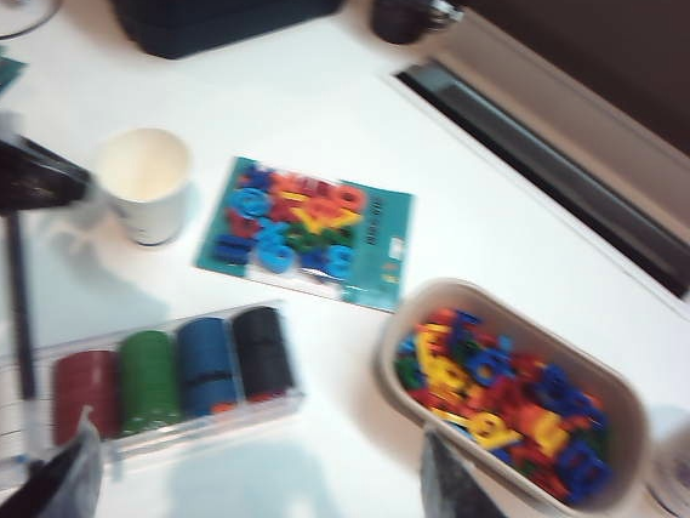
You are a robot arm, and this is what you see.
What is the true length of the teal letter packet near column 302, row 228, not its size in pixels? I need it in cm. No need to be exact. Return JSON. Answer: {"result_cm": 17}
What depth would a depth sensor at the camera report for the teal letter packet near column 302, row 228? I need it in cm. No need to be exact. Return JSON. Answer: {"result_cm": 48}
